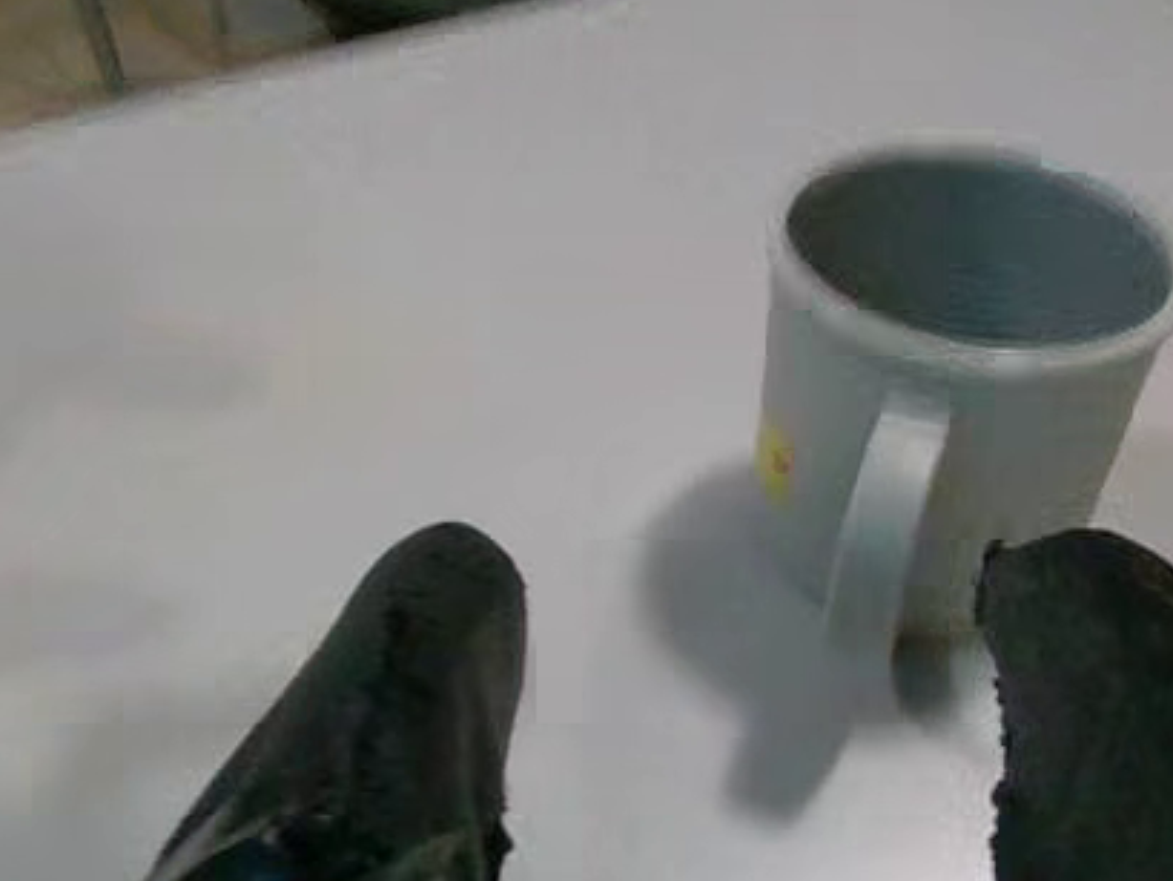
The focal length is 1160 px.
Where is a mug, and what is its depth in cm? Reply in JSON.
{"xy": [976, 305], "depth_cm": 27.4}
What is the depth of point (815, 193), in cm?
24.8
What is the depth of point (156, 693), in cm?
24.2
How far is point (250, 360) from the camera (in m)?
0.325
